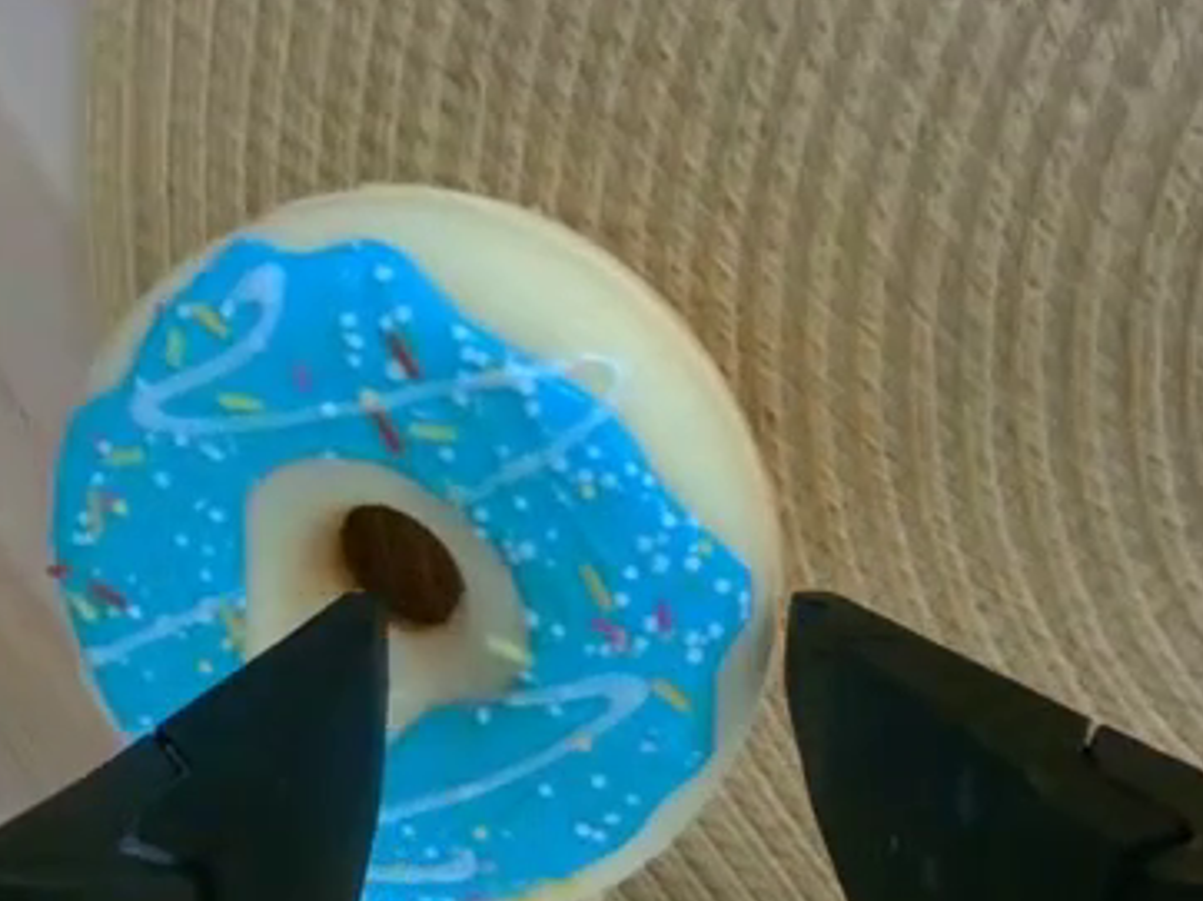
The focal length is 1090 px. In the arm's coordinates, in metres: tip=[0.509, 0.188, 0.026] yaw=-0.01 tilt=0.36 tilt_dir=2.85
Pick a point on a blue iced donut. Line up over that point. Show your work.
Blue iced donut: pixel (317, 390)
Where the gripper would land: (611, 652)
Offset right in the image: about -0.029 m
Offset up in the image: about 0.026 m
Image right, in the arm's axes = (cos(yaw), sin(yaw)) = (cos(-0.01), sin(-0.01)) = (1.000, -0.010)
Image up, in the arm's axes = (-sin(yaw), cos(yaw)) = (0.010, 1.000)
Move = offset right * image right + offset up * image up = -0.029 * (1.000, -0.010) + 0.026 * (0.010, 1.000) = (-0.029, 0.026) m
Goal = tip + move = (0.509, 0.188) + (-0.029, 0.026) = (0.480, 0.214) m
Distance to move = sqrt((-0.029)^2 + 0.026^2) = 0.039 m
Lined up to begin with (within 0.02 m)? 0.039 >= 0.02, so no
